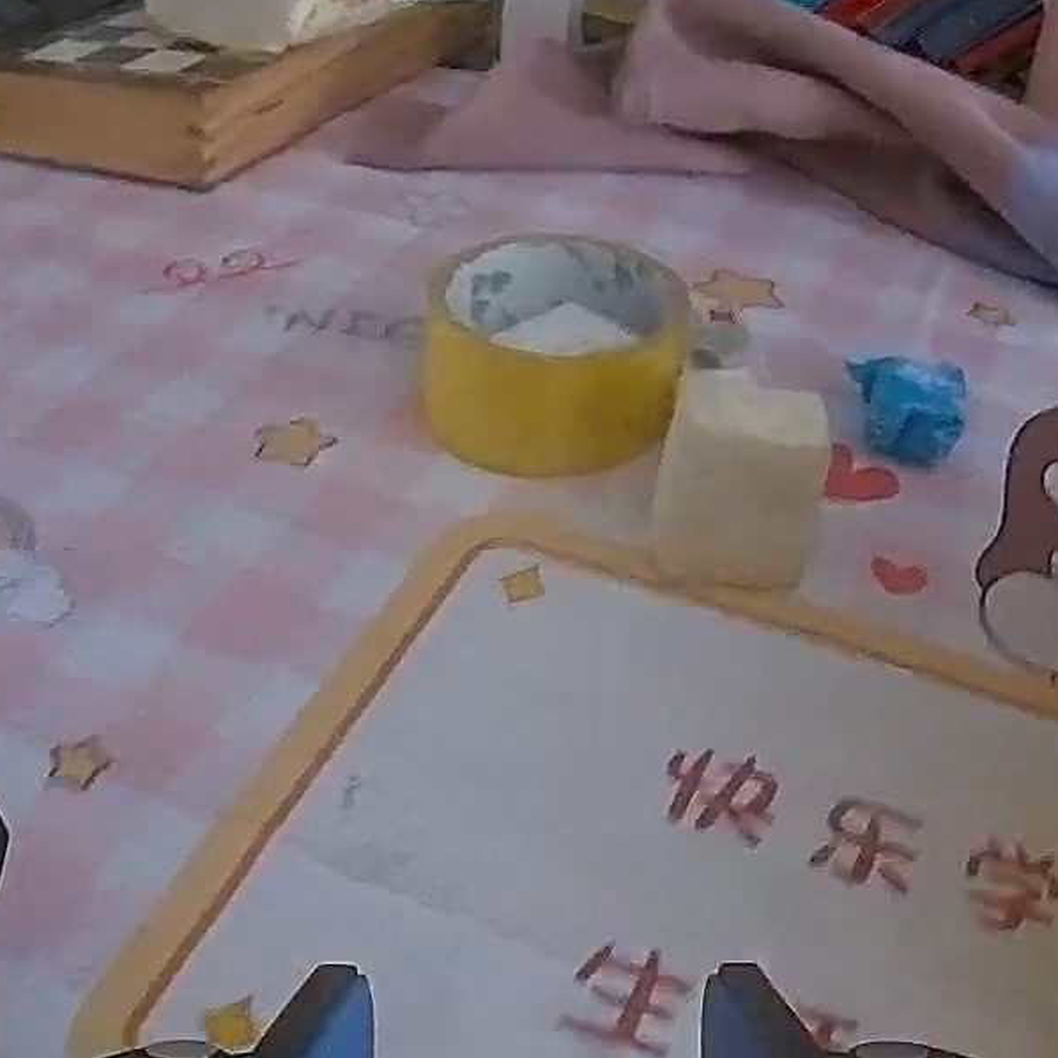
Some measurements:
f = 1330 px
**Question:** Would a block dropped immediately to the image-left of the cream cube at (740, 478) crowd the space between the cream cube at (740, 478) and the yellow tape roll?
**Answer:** yes

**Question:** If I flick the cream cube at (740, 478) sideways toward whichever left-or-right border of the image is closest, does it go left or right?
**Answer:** right

